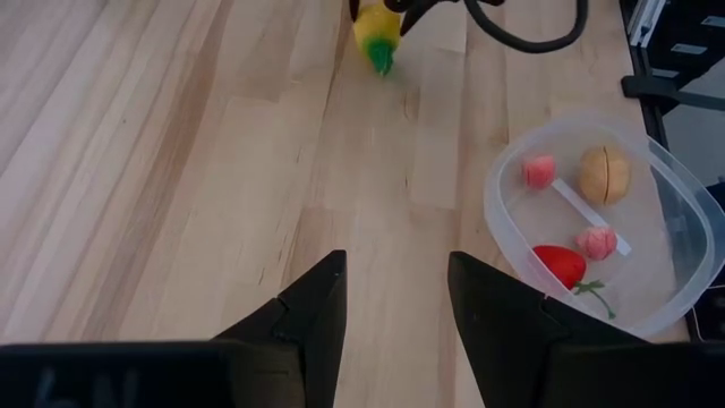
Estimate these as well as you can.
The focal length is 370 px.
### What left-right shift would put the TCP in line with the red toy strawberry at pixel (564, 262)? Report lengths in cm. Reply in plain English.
Centering the tool tip on the red toy strawberry at pixel (564, 262) calls for a sideways translation of 15 cm right.

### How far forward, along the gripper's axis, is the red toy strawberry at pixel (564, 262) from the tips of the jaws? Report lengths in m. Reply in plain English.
The forward distance from the fingertips along the tool axis to the red toy strawberry at pixel (564, 262) is 0.16 m.

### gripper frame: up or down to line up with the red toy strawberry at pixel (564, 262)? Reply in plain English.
In gripper coordinates, pointing straight at the red toy strawberry at pixel (564, 262) requires the gripper to move down.

